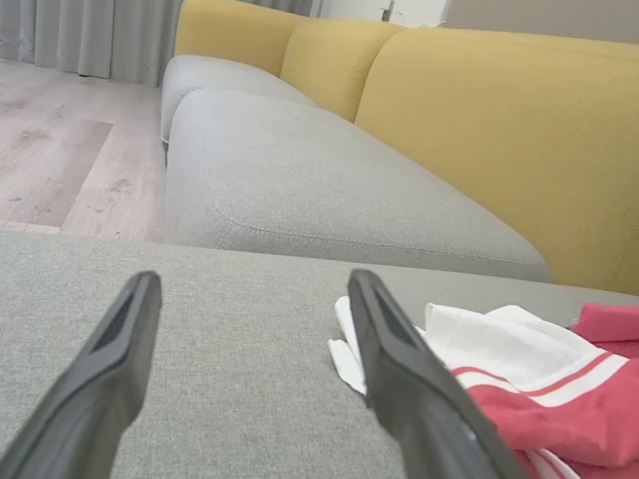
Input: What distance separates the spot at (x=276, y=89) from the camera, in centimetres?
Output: Approximately 177.1 cm
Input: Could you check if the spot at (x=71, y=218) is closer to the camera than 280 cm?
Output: Yep
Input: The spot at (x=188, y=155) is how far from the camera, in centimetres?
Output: Approximately 90.2 cm
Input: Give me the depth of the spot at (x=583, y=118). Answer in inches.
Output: Approximately 32.7 in
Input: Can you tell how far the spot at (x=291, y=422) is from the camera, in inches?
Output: Approximately 9.5 in
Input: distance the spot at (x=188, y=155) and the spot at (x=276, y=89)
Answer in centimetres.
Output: Approximately 95.8 cm
